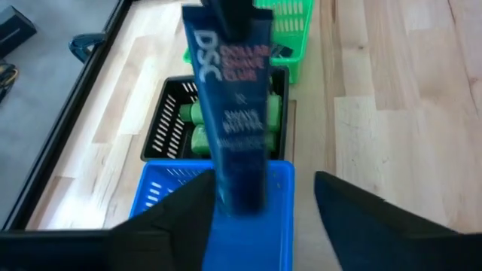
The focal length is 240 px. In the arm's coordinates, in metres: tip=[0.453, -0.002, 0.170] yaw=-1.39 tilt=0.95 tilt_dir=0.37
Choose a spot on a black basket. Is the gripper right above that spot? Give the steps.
Black basket: at (163, 129)
Where the gripper would land: (287, 228)
Error right in the picture ≈ -0.135 m
Error up in the picture ≈ 0.123 m
Picture right, in the arm's axes = (cos(yaw), sin(yaw)) = (cos(-1.39), sin(-1.39)) = (0.180, -0.984)
Picture up, in the arm's axes = (-sin(yaw), cos(yaw)) = (0.984, 0.180)
Move = error right × picture right + error up × picture up = -0.135 × (0.180, -0.984) + 0.123 × (0.984, 0.180) = (0.097, 0.155) m
Target = tip + move = (0.453, -0.002) + (0.097, 0.155) = (0.550, 0.153) m
Distance to move = √(0.097² + 0.155²) = 0.183 m
Lined up (within 0.02 m)? 0.183 ≥ 0.02, so no
